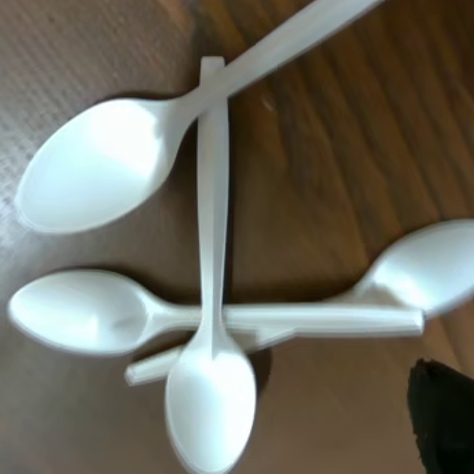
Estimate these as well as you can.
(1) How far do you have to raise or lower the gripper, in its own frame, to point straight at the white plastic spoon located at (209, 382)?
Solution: down 6.7 centimeters
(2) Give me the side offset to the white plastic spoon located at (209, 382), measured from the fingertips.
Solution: right 0.8 centimeters
